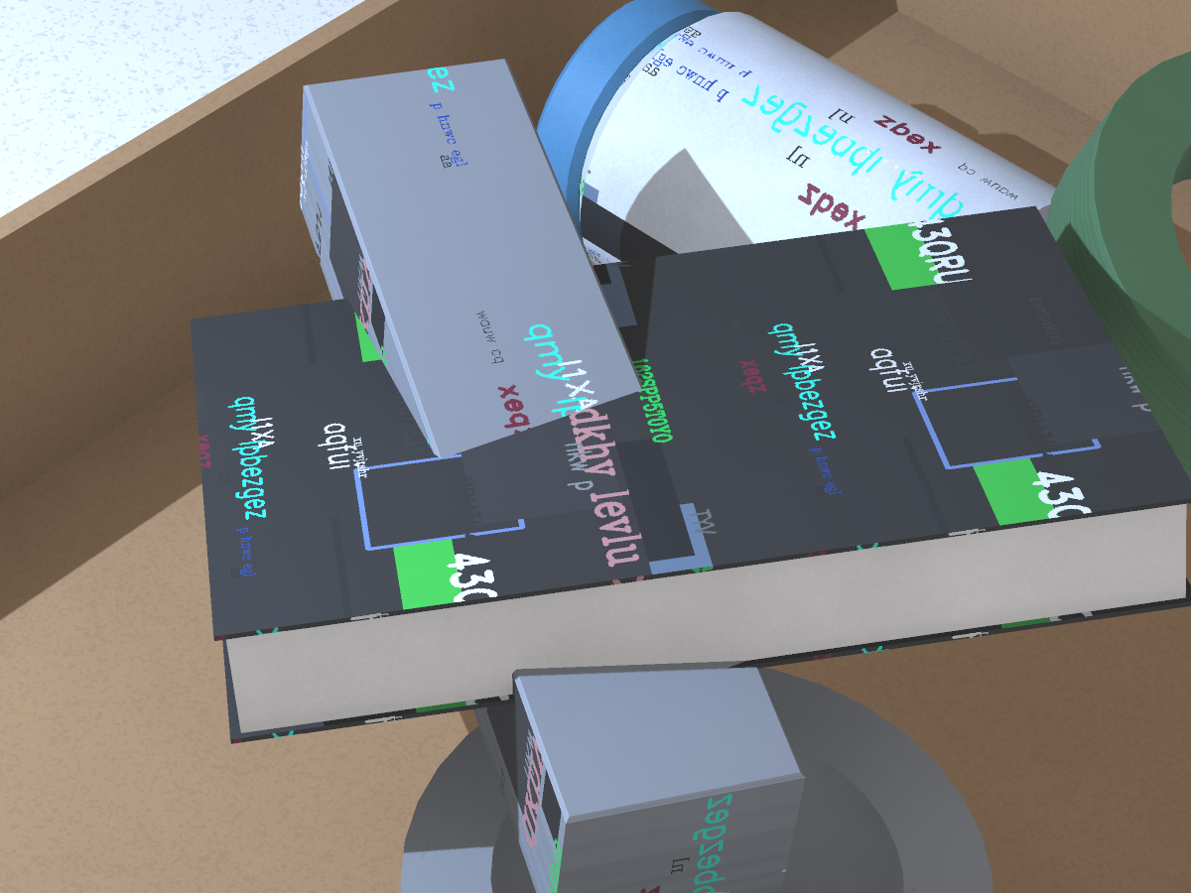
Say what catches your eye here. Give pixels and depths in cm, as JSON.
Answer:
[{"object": "box", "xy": [498, 359], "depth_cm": 67.8}]

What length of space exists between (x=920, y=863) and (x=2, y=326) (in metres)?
0.233

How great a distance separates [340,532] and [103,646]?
0.392 feet

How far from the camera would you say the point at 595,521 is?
2.084 ft

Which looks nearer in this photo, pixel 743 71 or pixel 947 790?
pixel 947 790

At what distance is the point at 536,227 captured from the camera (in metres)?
0.704

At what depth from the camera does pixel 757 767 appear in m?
0.615

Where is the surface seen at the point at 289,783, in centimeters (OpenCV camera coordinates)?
(-6.3, 6.9, 71.5)

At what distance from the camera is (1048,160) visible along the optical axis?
871 mm

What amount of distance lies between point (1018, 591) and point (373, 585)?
11.7 centimetres

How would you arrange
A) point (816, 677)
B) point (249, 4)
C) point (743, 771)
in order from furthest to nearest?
point (249, 4), point (816, 677), point (743, 771)

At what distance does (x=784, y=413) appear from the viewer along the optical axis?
66.4 centimetres

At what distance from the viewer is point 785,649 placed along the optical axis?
0.632 metres

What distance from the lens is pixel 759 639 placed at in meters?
0.630

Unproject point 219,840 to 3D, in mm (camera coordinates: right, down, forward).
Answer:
(-76, 80, 703)

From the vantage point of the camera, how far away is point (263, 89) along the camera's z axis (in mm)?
767

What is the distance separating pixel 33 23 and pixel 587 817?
0.372m

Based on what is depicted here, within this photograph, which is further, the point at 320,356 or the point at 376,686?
the point at 320,356
